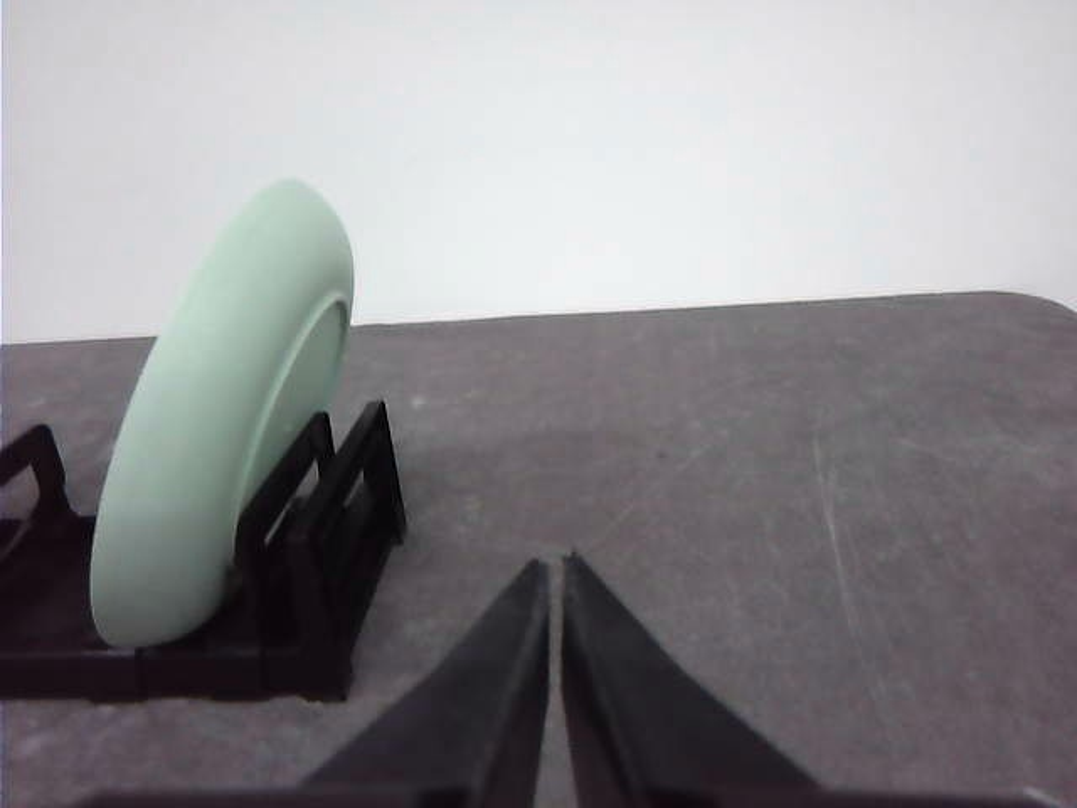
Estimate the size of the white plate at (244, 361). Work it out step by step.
True span ~ 17.4 cm
Edges: (101, 634), (329, 208)
Apparent span = sqrt((329 - 101)**2 + (634 - 208)**2) = 483 px
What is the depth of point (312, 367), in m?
0.307
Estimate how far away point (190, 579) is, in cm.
26.2
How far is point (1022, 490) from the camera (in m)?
0.415
